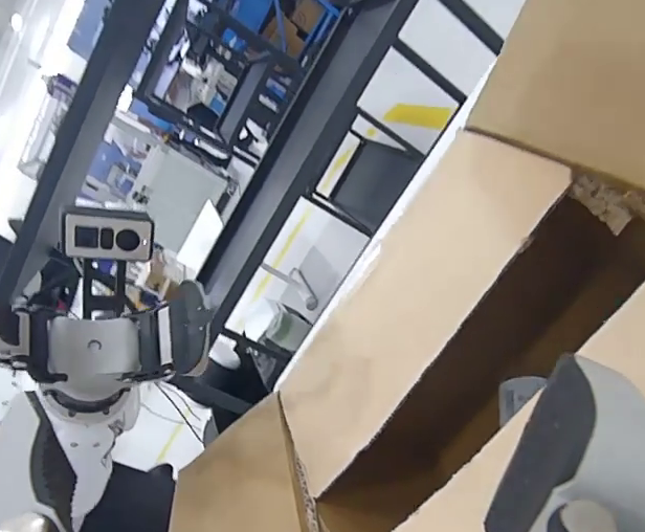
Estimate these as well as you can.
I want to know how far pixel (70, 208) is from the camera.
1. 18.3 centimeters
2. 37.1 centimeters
2. 37.1 centimeters
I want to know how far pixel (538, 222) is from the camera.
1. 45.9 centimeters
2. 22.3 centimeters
2. 22.3 centimeters
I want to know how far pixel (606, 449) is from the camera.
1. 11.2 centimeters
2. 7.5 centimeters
2. 7.5 centimeters
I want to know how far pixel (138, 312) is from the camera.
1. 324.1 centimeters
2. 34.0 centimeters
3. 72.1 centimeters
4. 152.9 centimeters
2. 34.0 centimeters
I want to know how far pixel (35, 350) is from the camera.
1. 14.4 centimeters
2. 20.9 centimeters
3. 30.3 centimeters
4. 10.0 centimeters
3. 30.3 centimeters
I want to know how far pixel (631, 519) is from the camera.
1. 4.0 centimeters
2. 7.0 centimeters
2. 7.0 centimeters
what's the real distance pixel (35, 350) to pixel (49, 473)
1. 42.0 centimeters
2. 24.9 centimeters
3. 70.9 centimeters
2. 24.9 centimeters
